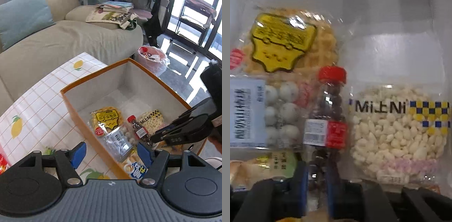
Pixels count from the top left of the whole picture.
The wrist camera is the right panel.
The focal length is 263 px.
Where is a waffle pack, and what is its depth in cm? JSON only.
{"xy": [284, 44], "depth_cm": 21.7}
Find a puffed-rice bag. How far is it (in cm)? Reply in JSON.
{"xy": [401, 132], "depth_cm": 18.1}
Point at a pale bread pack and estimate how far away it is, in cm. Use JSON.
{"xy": [236, 167], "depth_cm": 18.8}
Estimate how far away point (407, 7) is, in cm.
23.1
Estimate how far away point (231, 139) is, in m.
0.19
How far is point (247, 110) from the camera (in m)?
0.19
